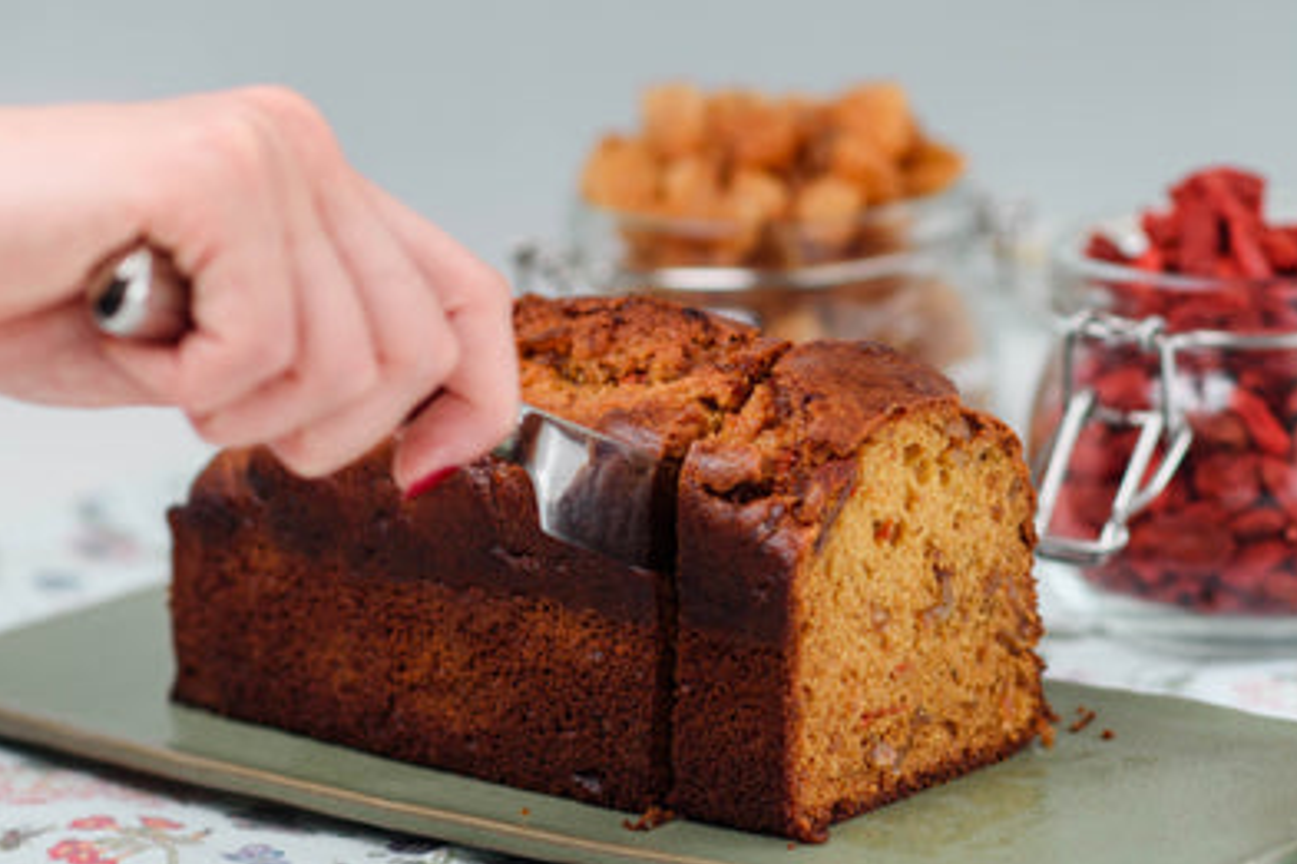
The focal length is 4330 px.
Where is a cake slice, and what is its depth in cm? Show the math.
Location: (851, 594)
Opposite edges: (799, 839), (898, 355)
Size in the image = √((898 − 799)² + (839 − 355)²) = 494 px
Physical size ≈ 9.5 cm
Distance from the camera = focal length × physical size / size in the image = 4330 × 9.5 / 494 = 83.3 cm
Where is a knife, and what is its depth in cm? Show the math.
Location: (544, 441)
Opposite edges: (94, 276), (663, 521)
Size in the image = √((663 − 94)² + (521 − 276)²) = 620 px
Physical size ≈ 12.0 cm
Distance from the camera = focal length × physical size / size in the image = 4330 × 12.0 / 620 = 83.8 cm
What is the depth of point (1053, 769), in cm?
85.2
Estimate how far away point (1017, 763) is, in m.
0.859
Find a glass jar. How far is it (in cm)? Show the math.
Location: (808, 273)
Opposite edges: (517, 253), (994, 286)
Size in the image = √((994 − 517)² + (286 − 253)²) = 478 px
Physical size ≈ 12.0 cm
Distance from the camera = focal length × physical size / size in the image = 4330 × 12.0 / 478 = 108.7 cm
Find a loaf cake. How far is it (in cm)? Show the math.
Location: (689, 653)
Opposite edges: (173, 607), (1027, 574)
Size in the image = √((1027 − 173)² + (607 − 574)²) = 855 px
Physical size ≈ 16.8 cm
Distance from the camera = focal length × physical size / size in the image = 4330 × 16.8 / 855 = 85.1 cm
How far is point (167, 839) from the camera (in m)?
0.868
